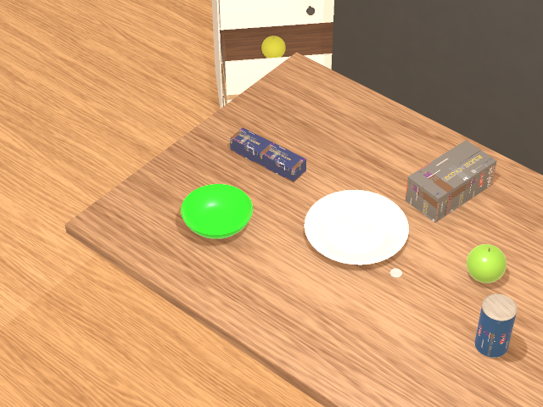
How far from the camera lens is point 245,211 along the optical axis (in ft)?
8.117

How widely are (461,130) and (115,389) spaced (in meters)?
1.200

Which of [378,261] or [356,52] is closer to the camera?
[378,261]

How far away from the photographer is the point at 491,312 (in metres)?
2.139

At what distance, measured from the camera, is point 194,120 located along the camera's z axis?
157.83 inches

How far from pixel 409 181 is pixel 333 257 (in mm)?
256

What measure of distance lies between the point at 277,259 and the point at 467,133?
77.0 cm

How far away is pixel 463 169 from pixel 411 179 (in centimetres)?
12.1

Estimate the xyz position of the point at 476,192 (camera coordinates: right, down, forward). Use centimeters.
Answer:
(45.7, -2.6, 252.8)

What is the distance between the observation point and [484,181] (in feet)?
8.296

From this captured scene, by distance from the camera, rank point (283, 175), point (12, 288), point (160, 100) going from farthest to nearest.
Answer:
point (160, 100), point (12, 288), point (283, 175)

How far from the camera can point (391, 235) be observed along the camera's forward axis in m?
2.440

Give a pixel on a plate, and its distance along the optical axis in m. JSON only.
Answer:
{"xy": [356, 227], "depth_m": 2.463}

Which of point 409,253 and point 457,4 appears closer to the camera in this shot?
point 409,253

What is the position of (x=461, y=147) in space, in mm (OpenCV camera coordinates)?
(427, -126, 2541)

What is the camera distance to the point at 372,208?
2.498 m

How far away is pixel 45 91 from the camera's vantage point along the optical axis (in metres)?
4.126

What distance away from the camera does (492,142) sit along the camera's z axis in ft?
9.431
